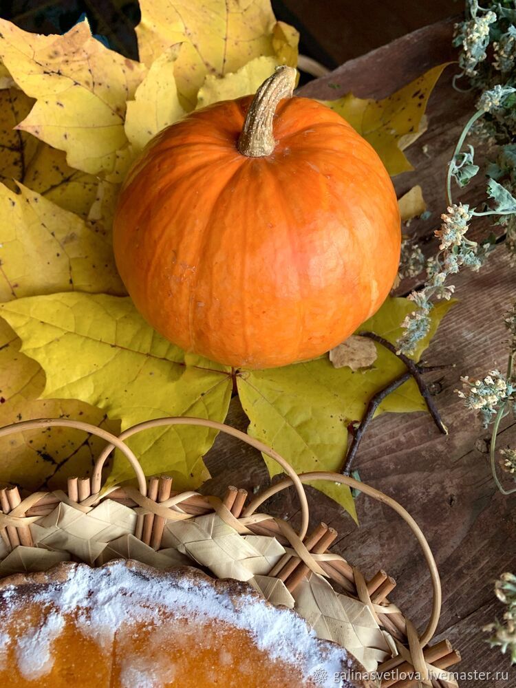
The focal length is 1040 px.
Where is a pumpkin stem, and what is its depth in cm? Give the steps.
Position in the image: (265, 113)
Opposite edges: (248, 157), (285, 66)
Apparent size = √((285 - 248)² + (157 - 66)²) = 98 px
Real size ≈ 5.1 cm
Distance from the camera = focal length · real size / apparent size = 1040 · 5.1 / 98 = 54.1 cm
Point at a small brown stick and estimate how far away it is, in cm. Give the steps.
Position in the image: (390, 389)
Opposite edges: (343, 474), (415, 362)
Apparent size = √((415 - 343)² + (474 - 362)²) = 133 px
Real size ≈ 8.0 cm
Distance from the camera = focal length · real size / apparent size = 1040 · 8.0 / 133 = 62.6 cm
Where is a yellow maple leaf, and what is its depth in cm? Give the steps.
Position in the image: (390, 117)
Opposite edges: (364, 137), (445, 65)
Apparent size = √((445 - 364)² + (137 - 65)²) = 108 px
Real size ≈ 6.7 cm
Distance from the camera = focal length · real size / apparent size = 1040 · 6.7 / 108 = 64.5 cm
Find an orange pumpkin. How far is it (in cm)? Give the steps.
Position in the image: (258, 230)
Opposite edges: (124, 281), (390, 180)
Apparent size = √((390 - 124)² + (281 - 180)²) = 285 px
Real size ≈ 15.3 cm
Distance from the camera = focal length · real size / apparent size = 1040 · 15.3 / 285 = 55.8 cm
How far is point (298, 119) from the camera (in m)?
0.574
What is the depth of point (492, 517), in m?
0.636
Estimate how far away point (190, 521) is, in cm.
57.9
